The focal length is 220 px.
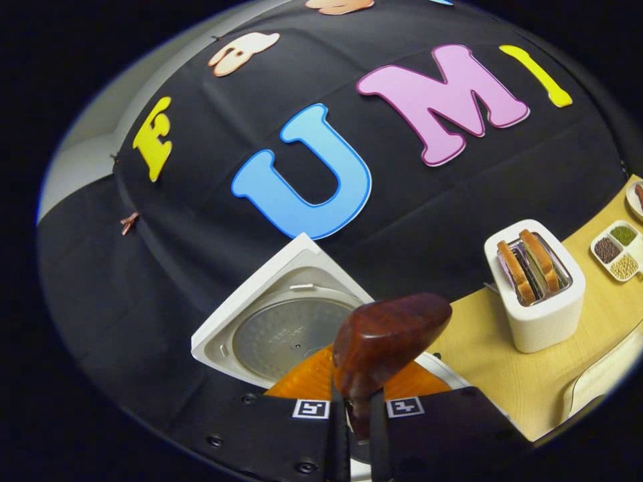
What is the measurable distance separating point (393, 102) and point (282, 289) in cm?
46.1

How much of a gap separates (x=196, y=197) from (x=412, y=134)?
580 millimetres

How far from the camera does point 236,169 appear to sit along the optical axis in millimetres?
491

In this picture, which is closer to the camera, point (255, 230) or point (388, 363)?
point (388, 363)

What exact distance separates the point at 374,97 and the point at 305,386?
1.742ft

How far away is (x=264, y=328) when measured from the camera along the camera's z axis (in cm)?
22.0

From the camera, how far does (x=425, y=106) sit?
1.120 ft

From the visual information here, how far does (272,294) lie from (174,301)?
1.991 ft

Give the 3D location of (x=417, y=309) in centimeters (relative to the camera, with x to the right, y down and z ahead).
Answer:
(3.1, 2.6, 6.2)

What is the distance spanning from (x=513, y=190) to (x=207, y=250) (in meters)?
0.83

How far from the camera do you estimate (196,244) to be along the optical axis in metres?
0.55

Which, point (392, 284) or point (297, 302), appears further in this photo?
point (392, 284)

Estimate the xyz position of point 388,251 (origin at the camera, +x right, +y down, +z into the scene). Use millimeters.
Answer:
(164, 29, 511)

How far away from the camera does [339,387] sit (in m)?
0.08

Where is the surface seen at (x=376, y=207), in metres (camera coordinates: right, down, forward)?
(0.122, -0.086, 0.473)

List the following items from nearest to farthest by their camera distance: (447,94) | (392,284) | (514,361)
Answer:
(514,361) < (447,94) < (392,284)

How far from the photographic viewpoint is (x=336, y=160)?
44.3 cm

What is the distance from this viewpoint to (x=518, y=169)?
327 millimetres

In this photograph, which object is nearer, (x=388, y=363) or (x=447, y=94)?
(x=388, y=363)

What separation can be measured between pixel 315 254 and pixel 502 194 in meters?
0.48

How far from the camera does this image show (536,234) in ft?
0.75

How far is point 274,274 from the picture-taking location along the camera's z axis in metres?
0.19

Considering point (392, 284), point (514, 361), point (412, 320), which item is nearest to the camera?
point (412, 320)
